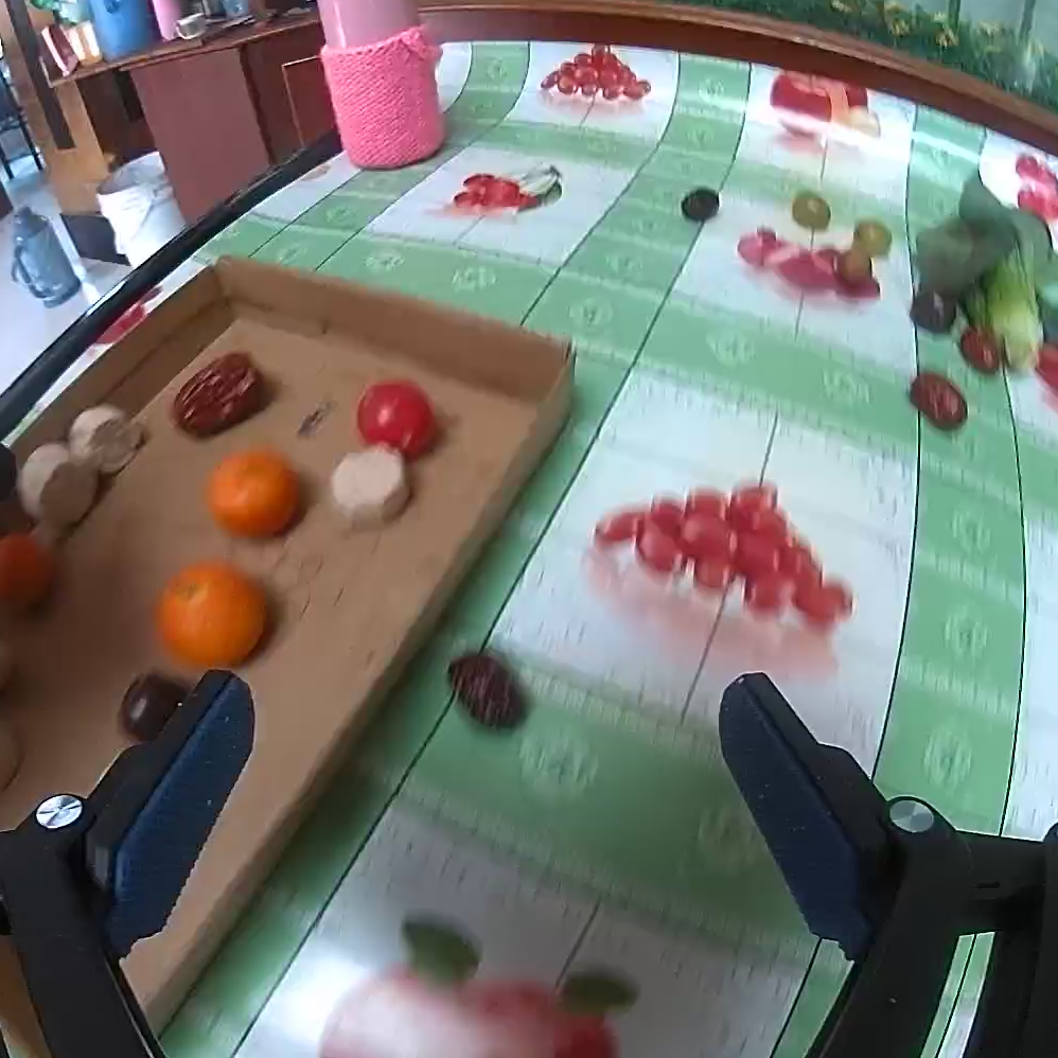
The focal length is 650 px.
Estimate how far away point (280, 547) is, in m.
0.230
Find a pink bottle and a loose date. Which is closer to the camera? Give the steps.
Pink bottle: pixel (381, 78), depth ≈ 36.8 cm
Loose date: pixel (487, 690), depth ≈ 18.3 cm
Compare the depths: 18.3 < 36.8
Closer: loose date
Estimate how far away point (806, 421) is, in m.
0.249
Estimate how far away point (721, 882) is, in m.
0.151
